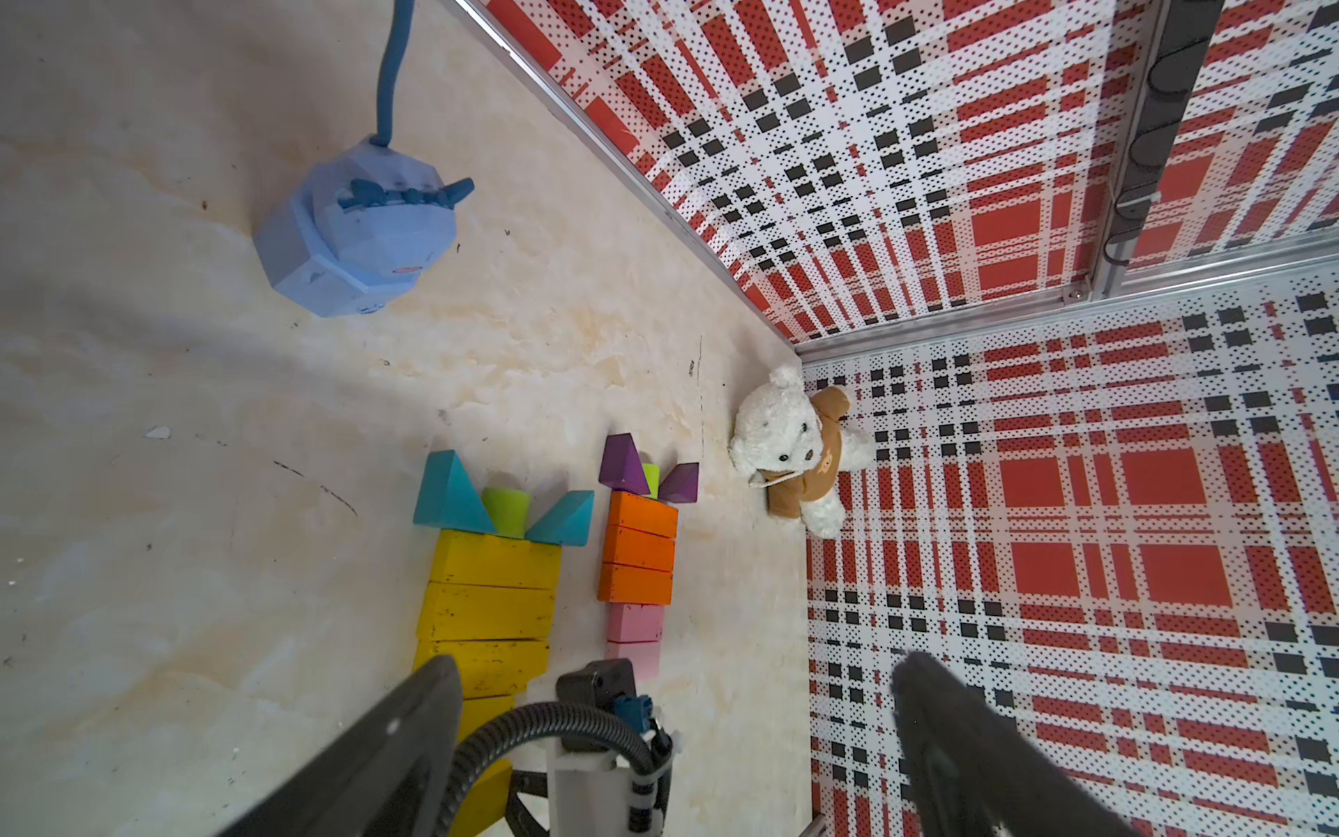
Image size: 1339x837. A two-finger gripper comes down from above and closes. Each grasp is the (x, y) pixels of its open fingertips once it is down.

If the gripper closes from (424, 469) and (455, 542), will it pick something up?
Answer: No

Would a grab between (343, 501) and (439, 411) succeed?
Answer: No

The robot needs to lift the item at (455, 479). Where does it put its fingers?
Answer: [[398, 559], [483, 469]]

